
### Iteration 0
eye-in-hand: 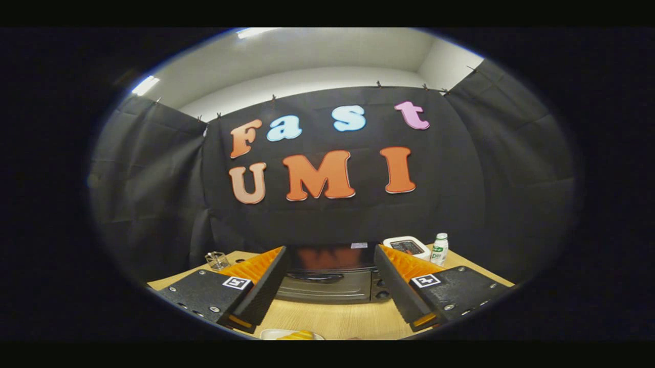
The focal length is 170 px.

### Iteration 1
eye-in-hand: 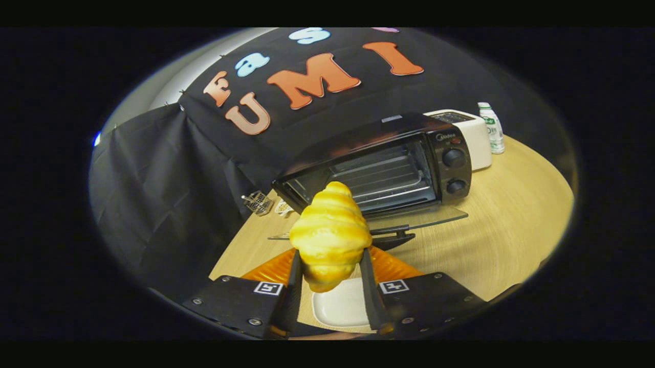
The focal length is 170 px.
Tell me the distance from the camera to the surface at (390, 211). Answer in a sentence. Judging by eye, the surface at (390, 211) is 30.7 cm from the camera.
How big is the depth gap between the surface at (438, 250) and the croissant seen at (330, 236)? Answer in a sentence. From the viewpoint, the surface at (438, 250) is farther than the croissant seen at (330, 236) by approximately 9.2 cm.
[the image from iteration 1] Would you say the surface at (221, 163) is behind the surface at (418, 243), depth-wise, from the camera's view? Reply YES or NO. YES
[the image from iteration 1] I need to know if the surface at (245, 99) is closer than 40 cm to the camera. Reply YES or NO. NO
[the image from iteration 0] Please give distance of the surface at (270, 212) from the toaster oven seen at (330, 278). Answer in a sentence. The distance of the surface at (270, 212) from the toaster oven seen at (330, 278) is about 62.3 cm.
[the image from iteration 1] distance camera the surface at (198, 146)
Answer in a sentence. The camera sees the surface at (198, 146) at a depth of 88.5 cm.
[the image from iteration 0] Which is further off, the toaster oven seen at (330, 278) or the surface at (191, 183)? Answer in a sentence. Between the toaster oven seen at (330, 278) and the surface at (191, 183), the object deeper in the scene is the surface at (191, 183).
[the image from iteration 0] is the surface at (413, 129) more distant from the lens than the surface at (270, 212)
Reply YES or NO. NO
